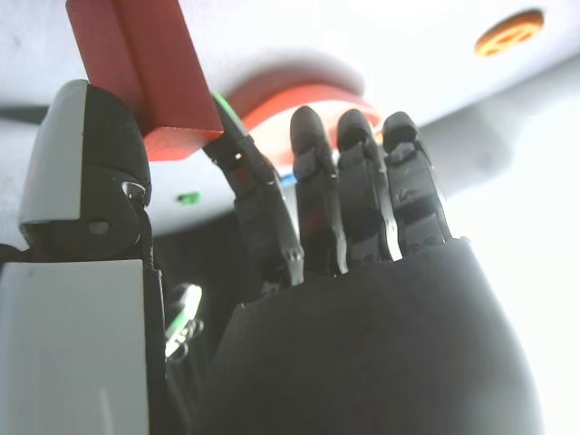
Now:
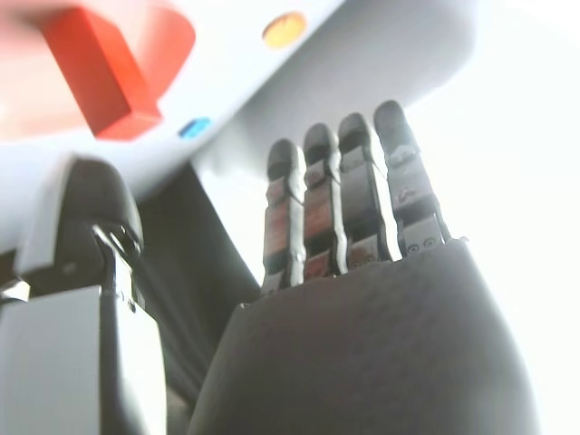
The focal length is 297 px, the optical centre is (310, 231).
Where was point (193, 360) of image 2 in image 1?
[190, 391]
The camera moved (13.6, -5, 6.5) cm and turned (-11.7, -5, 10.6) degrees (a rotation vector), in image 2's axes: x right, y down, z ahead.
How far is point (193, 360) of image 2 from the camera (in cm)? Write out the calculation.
In image 1: (190, 391)
Lens distortion: small
With the camera's turn undone = (190, 391) rotated by (11.7, 5, -10.6) degrees = (250, 331)
Parallax in x = 250 - 193 = 57 px
Pixels from centre = 250 - 310 = -60 px
Depth = (focal length × move right - pixels from centre × move ahead) / parallax = (297 × 13.6 - (-60) × 6.5) / 57 = (4039.2 - (-390)) / 57 = 4429.2 / 57 = 77.7 cm
